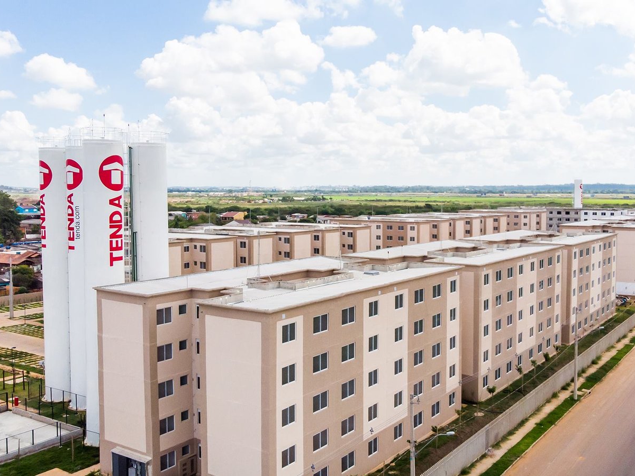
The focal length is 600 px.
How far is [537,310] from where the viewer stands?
51912mm

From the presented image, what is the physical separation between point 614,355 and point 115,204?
46.5m

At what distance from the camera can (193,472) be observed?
34526 mm

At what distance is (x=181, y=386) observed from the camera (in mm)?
34032

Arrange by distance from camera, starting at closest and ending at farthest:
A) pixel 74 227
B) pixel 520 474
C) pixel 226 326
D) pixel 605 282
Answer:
1. pixel 226 326
2. pixel 520 474
3. pixel 74 227
4. pixel 605 282

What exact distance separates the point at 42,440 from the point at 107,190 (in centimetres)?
1668

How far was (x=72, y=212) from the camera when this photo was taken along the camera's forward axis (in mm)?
44270

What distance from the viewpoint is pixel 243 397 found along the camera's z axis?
28143 mm

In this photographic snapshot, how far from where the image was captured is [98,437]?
3904 cm

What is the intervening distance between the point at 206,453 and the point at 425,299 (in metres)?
16.0

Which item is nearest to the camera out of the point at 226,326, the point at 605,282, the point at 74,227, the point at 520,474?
the point at 226,326

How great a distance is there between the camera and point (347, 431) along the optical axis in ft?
104

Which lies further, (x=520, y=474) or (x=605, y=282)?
(x=605, y=282)

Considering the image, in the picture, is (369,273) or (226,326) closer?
(226,326)

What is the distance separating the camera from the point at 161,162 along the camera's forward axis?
147 feet

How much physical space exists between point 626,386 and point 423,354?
21969mm

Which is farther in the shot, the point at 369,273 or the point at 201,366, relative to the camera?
the point at 369,273

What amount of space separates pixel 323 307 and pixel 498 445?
56.2 ft

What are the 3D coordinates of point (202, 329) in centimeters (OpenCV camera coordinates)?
(-551, 445, 2960)

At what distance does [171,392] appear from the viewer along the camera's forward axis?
1320 inches

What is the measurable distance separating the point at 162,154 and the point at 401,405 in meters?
24.8

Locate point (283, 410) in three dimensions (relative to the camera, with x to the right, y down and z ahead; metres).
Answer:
(-1.55, 7.94, 27.87)

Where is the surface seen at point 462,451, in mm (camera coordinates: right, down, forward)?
(8407, 12400, 34406)
